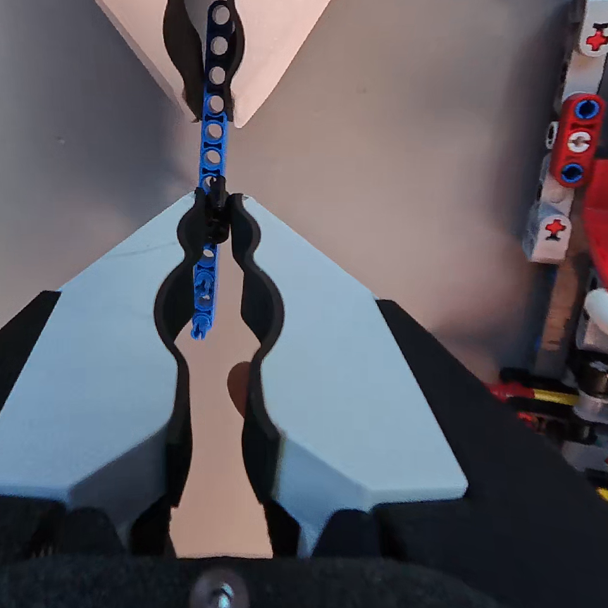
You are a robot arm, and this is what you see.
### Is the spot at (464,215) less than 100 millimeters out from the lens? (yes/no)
No

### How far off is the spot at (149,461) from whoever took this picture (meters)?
0.069 meters

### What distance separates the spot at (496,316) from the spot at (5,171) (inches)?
7.8 inches

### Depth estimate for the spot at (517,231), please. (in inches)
6.7 inches

